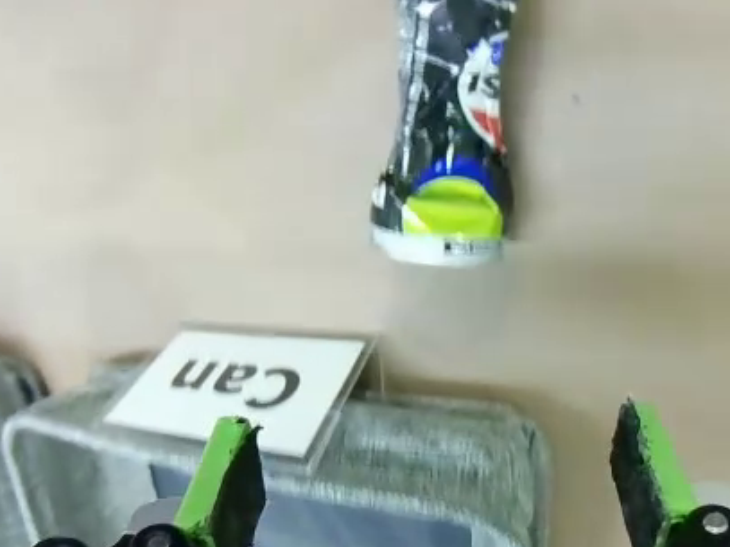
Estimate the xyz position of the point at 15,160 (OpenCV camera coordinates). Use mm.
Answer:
(-236, -73, 390)

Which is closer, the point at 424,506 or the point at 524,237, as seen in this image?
the point at 424,506

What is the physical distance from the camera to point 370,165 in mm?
295

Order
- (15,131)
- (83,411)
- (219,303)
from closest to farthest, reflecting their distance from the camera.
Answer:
1. (83,411)
2. (219,303)
3. (15,131)

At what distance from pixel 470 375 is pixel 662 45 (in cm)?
17.0

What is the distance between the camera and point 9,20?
0.371 m

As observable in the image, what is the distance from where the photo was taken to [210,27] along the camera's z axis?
0.312 metres

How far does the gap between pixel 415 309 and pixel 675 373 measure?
12.2 cm

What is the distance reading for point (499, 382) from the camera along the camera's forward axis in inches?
11.56

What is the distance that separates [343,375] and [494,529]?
0.104m

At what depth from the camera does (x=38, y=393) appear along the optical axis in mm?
415

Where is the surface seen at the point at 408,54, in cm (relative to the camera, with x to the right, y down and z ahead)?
(1.5, -7.9, 22.7)

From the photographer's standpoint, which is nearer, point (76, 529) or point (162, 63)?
point (162, 63)

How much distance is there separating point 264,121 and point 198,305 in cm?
10.9

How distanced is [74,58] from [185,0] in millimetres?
90

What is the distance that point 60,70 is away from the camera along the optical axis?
359 millimetres

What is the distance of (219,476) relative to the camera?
115 mm

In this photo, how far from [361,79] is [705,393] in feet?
0.690

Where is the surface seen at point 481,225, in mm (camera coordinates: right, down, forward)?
(42, -18, 234)

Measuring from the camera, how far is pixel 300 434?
26.3 centimetres

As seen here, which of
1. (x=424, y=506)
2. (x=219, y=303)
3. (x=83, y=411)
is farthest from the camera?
(x=219, y=303)

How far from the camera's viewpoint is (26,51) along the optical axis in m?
0.369

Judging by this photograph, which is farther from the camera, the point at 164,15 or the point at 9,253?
the point at 9,253
